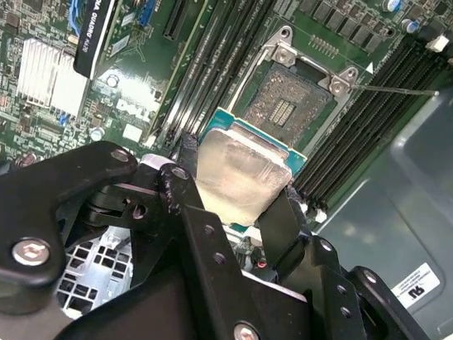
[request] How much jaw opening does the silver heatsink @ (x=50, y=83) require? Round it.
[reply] 2in
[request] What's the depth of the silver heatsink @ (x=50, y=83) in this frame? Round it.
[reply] 9in
